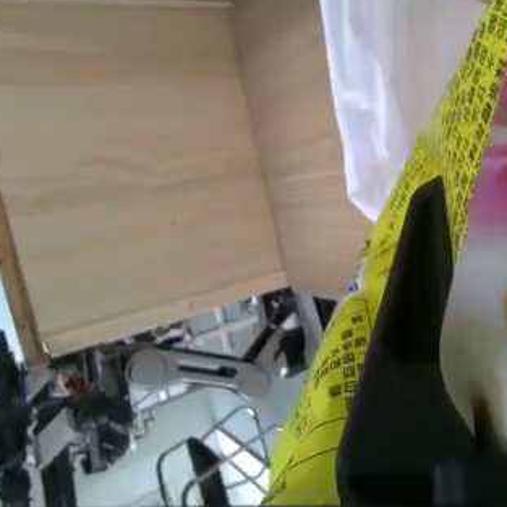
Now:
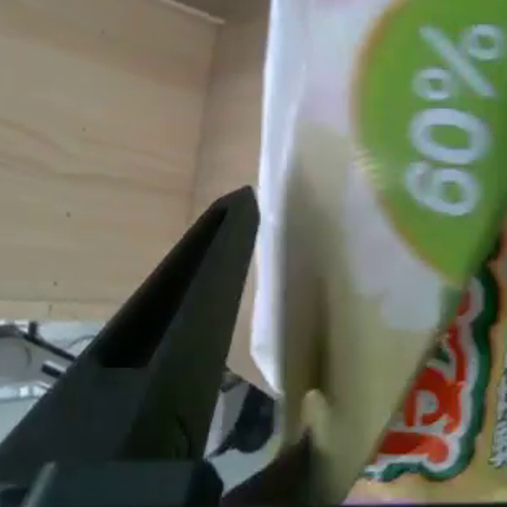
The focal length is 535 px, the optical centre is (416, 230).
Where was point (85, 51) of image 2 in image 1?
[129, 76]
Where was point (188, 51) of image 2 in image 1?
[211, 43]
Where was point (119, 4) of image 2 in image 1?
[139, 22]
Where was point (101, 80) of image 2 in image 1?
[152, 97]
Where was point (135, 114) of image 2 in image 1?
[190, 117]
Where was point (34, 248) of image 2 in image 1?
[158, 259]
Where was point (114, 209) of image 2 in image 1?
[205, 206]
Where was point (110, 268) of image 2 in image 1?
[222, 256]
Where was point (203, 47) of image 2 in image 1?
[222, 35]
